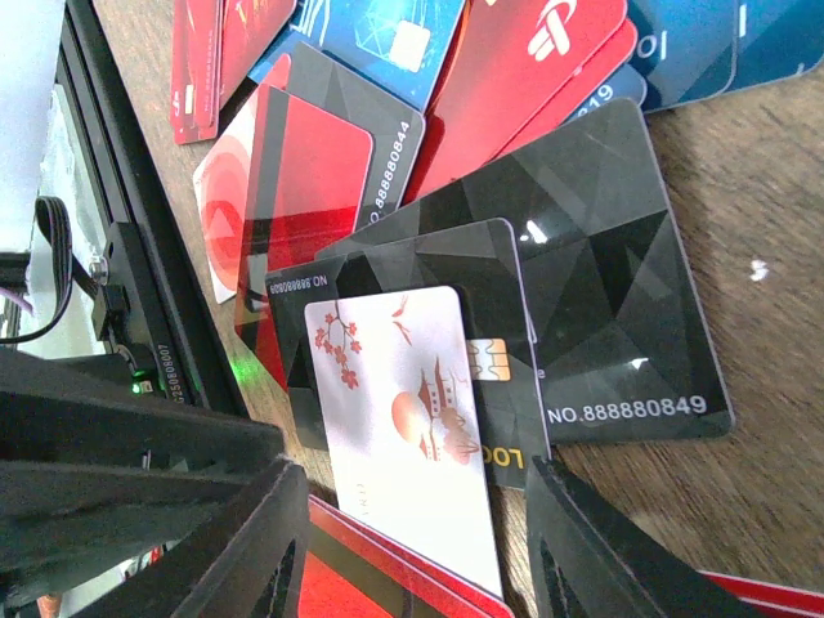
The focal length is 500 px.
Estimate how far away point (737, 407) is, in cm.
7.4
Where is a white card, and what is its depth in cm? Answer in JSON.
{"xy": [390, 363], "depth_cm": 11.8}
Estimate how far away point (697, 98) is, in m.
0.074
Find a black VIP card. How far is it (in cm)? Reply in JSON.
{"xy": [322, 80], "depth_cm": 12.5}
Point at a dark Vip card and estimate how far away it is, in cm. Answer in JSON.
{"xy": [627, 366], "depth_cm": 8.3}
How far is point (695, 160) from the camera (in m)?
0.076
